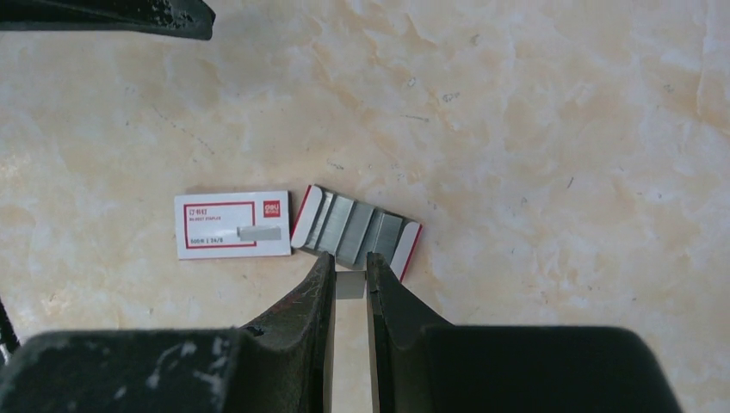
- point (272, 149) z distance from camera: 230 mm
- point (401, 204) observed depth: 230 mm
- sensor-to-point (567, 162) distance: 228 mm
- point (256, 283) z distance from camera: 232 mm
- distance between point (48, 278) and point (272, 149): 165 mm
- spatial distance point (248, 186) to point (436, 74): 134 mm
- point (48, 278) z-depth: 233 mm
